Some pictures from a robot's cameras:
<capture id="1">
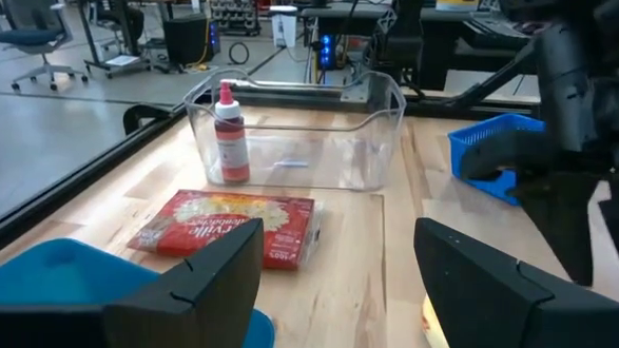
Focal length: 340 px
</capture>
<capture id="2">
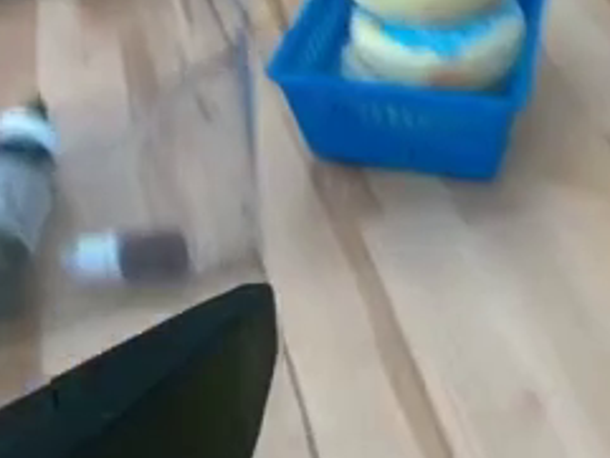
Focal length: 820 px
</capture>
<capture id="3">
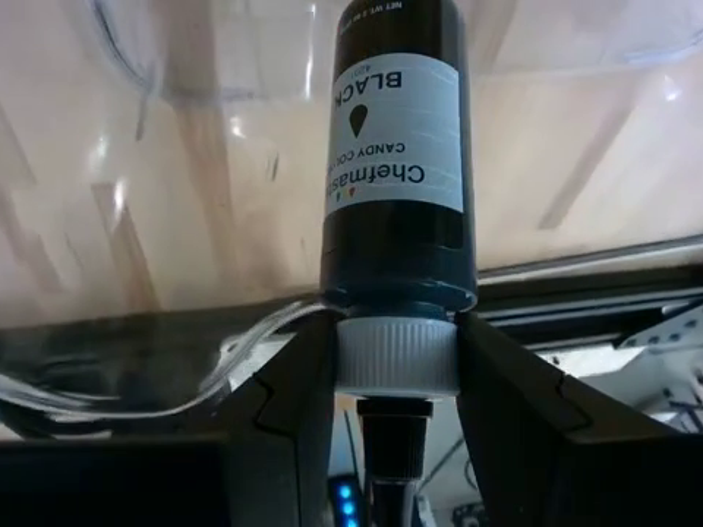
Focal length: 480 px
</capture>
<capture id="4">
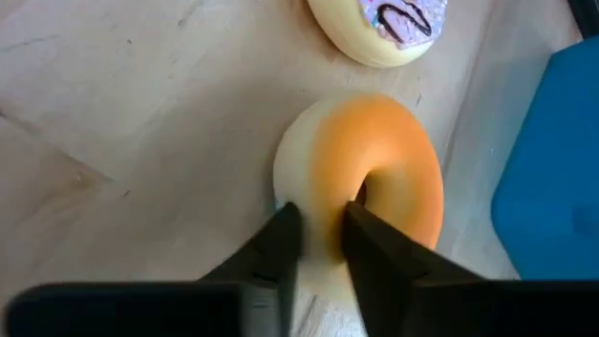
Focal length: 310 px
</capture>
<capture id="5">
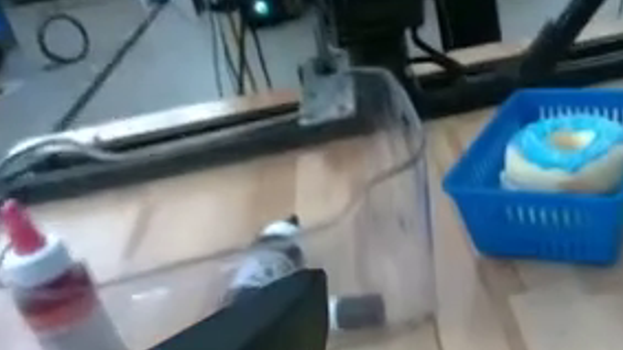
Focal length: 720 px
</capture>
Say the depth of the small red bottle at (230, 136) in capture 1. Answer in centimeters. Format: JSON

{"result_cm": 38.3}

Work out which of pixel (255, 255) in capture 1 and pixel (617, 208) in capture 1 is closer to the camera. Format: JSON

{"result": "pixel (255, 255) in capture 1"}

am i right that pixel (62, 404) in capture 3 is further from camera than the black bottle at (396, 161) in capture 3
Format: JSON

{"result": true}

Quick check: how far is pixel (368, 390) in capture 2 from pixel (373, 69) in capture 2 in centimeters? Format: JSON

{"result_cm": 14.7}

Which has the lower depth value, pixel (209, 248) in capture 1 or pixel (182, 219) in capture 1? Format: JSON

{"result": "pixel (209, 248) in capture 1"}

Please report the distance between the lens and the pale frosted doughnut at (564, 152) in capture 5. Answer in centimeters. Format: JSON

{"result_cm": 41.3}

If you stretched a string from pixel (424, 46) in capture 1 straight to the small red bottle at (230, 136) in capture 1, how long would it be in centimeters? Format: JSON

{"result_cm": 74.9}

